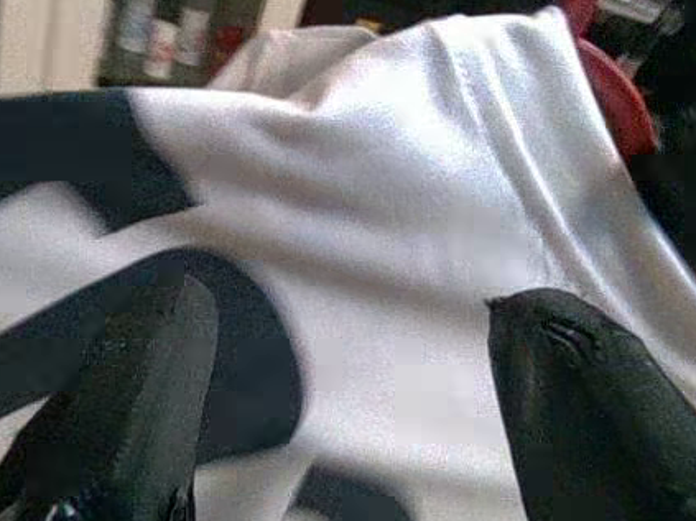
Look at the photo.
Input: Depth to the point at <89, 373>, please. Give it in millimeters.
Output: 71 mm
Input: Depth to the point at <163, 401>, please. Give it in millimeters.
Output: 71 mm
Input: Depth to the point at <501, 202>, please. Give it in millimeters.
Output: 157 mm
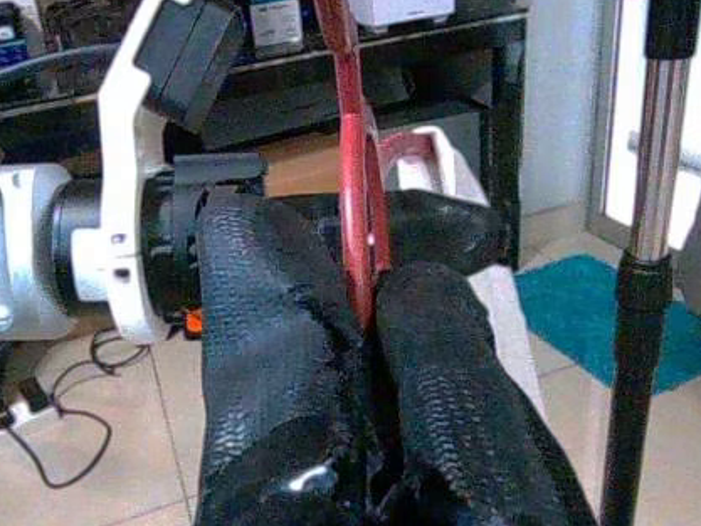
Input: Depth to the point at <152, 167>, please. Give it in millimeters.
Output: 210 mm
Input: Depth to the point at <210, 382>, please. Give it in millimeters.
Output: 67 mm
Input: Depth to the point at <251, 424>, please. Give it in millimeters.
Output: 60 mm
